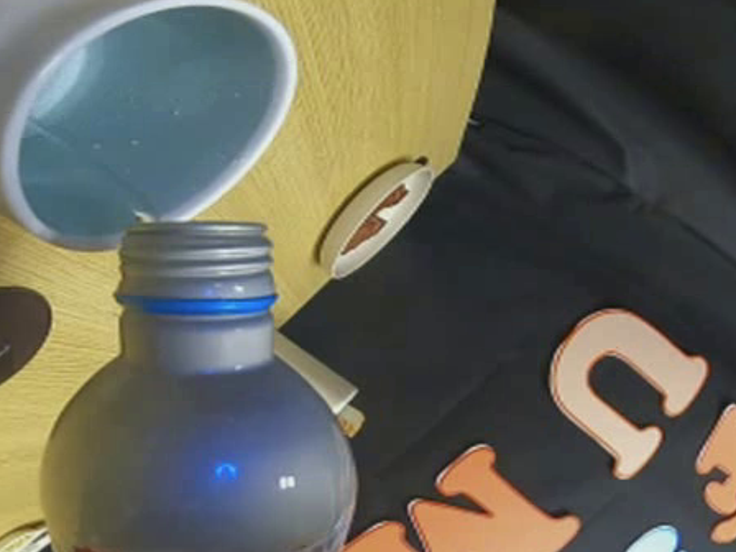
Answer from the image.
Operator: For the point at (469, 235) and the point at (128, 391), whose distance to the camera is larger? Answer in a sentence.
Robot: The point at (469, 235) is further.
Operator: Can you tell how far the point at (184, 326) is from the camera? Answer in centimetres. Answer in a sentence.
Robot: The point at (184, 326) sits about 8.9 cm away.
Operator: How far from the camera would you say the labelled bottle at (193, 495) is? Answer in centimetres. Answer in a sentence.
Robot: I'd say 7.8 cm.
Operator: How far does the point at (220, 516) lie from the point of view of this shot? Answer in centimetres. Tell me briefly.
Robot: Approximately 7.9 cm.
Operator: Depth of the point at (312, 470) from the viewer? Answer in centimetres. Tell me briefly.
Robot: Maybe 9.3 cm.
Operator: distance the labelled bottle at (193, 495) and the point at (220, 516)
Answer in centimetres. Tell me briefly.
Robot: About 0.7 cm apart.
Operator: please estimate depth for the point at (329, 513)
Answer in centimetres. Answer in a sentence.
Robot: I'd say 9.4 cm.
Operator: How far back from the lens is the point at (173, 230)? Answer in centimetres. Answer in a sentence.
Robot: Its depth is about 8.9 cm.
